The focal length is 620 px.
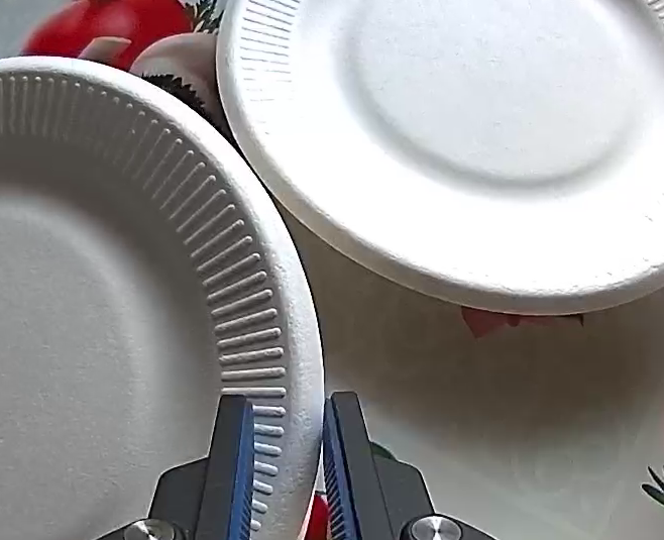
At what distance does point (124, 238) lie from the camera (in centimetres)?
14.9

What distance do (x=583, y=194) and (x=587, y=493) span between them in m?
0.085

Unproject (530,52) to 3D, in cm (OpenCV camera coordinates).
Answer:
(6.8, -7.2, 19.2)

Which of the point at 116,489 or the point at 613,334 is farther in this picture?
the point at 613,334

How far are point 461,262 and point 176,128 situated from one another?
0.252 ft

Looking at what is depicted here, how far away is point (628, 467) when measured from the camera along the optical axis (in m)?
0.156

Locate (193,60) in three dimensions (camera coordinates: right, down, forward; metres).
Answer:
(-0.046, -0.070, 0.196)

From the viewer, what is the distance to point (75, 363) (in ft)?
0.473

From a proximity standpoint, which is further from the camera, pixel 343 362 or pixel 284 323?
pixel 343 362

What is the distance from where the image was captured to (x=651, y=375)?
6.47 inches

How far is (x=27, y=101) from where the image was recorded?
14.4 centimetres

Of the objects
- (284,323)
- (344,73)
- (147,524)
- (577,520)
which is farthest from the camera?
(344,73)

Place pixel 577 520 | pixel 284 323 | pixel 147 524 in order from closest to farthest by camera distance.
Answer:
pixel 147 524 → pixel 284 323 → pixel 577 520

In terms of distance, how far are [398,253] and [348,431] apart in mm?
59

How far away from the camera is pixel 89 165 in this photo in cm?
14.8

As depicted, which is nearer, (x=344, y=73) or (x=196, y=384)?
(x=196, y=384)

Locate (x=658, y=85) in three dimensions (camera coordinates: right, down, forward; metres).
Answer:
(0.112, -0.061, 0.184)

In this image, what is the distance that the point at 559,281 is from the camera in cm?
15.1

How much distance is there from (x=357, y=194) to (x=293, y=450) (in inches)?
2.86

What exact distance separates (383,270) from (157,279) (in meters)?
0.056

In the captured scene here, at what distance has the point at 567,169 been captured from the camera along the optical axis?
176 mm

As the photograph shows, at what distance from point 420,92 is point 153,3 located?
0.102 m

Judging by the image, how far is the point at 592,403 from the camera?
0.162 meters
